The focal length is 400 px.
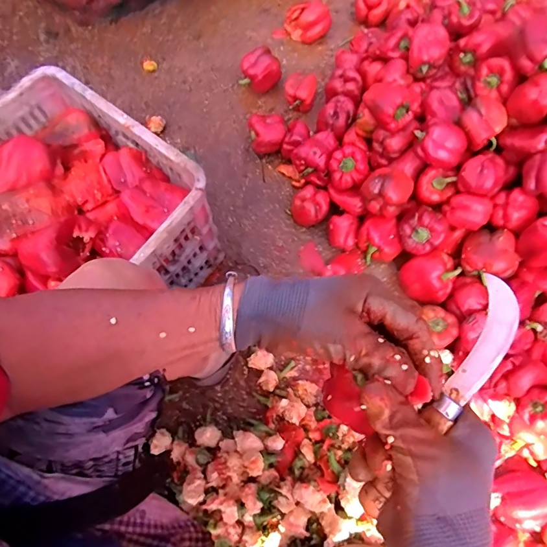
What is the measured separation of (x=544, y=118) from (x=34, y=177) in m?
0.86

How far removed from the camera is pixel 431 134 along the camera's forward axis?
734 mm

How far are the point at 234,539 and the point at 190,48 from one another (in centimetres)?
110.7

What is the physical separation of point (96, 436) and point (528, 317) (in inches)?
28.92

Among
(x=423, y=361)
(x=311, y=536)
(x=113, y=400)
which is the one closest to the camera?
(x=423, y=361)

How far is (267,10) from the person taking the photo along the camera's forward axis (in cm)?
110.2

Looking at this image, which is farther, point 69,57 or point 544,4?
point 69,57

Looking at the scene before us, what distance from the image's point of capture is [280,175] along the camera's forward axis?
934 mm

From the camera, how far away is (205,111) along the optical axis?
99.6cm

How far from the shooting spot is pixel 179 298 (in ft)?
0.94

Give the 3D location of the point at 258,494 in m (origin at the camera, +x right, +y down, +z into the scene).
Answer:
(-0.024, 0.359, 0.651)

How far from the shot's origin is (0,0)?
44.65 inches

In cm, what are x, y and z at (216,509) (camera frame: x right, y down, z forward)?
(-9.5, 39.3, 66.6)

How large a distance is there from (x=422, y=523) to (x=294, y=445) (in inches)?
19.48

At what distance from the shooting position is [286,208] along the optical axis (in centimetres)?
90.3

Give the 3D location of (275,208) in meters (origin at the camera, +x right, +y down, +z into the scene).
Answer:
(0.005, -0.147, 0.904)

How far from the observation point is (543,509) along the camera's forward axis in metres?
0.66

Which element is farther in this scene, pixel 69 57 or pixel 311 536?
pixel 69 57

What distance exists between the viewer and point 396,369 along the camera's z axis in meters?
0.26

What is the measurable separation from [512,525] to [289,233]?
0.67 meters

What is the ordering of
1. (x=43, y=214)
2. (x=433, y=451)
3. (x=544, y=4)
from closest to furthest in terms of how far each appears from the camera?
(x=433, y=451) < (x=43, y=214) < (x=544, y=4)

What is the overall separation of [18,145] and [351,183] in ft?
1.94

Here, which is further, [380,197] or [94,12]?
[94,12]
